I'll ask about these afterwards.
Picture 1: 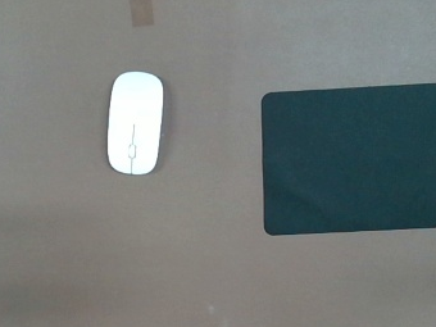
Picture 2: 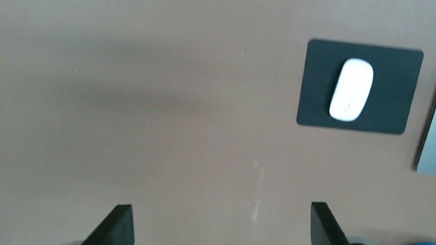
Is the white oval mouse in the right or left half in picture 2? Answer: right
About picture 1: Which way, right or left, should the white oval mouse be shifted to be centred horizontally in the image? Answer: right
